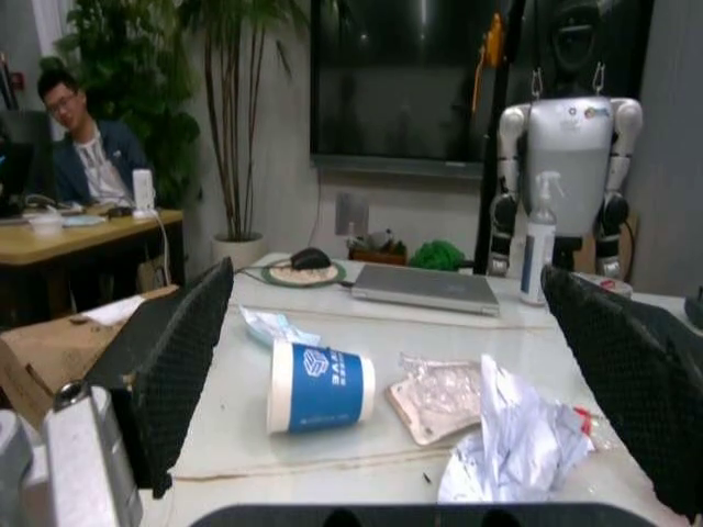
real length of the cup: 121 millimetres
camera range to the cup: 395 millimetres
